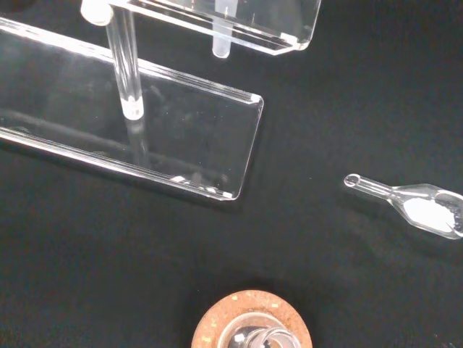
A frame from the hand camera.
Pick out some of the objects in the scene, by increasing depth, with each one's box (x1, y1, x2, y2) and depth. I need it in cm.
clear glass flask: [218, 312, 301, 348], 28.4 cm
clear glass flask: [344, 174, 463, 239], 36.0 cm

